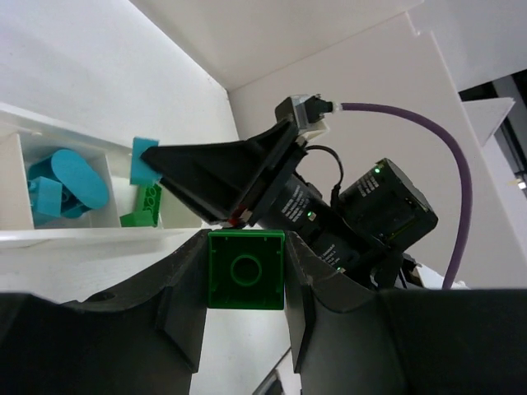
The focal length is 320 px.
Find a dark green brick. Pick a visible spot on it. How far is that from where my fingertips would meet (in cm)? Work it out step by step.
Where the fingertips would meet: pixel (252, 237), depth: about 14.9 cm
Dark green brick: pixel (245, 280), depth: about 12.8 cm
Forward = object depth - fingertip depth = 12.8 - 14.9 = -2.1 cm
Right of the fingertips: about -0.2 cm
Down from the fingertips: about 1.5 cm
Straight-line distance = sqrt(forward^2 + right^2 + down^2) = sqrt((-2.1)^2 + (-0.2)^2 + 1.5^2) = 2.6 cm
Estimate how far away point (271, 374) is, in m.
0.616
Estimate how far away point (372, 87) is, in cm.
82.5
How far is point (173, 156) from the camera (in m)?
0.242
